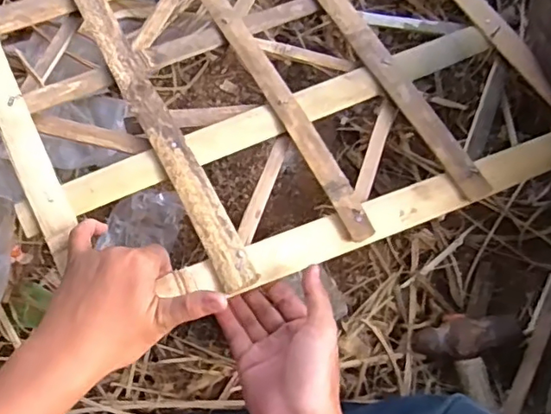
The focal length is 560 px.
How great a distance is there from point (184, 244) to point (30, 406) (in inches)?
10.39

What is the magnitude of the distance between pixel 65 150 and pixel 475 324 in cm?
44.6

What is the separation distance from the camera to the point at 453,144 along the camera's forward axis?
53.8 cm

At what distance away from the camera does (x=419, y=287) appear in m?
0.588

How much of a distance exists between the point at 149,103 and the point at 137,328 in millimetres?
222

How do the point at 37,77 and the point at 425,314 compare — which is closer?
the point at 37,77

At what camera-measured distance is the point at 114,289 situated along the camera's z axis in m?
0.377

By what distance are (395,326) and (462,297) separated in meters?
0.074

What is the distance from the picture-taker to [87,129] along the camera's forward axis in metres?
0.500

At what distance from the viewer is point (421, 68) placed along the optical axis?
1.919 ft

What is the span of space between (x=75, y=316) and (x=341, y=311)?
25.3 centimetres

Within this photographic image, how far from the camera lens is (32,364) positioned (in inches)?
13.31

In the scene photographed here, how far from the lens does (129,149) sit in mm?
501

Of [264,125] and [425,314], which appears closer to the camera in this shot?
[264,125]

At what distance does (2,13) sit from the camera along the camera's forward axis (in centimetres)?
53.4

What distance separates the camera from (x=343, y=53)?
659 mm

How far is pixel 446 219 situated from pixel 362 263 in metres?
0.098

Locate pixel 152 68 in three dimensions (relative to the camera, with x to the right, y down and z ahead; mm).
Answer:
(-123, -136, 534)

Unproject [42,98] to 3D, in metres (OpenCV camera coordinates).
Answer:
(-0.220, -0.101, 0.496)

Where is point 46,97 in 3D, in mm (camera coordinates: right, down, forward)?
(-217, -103, 499)
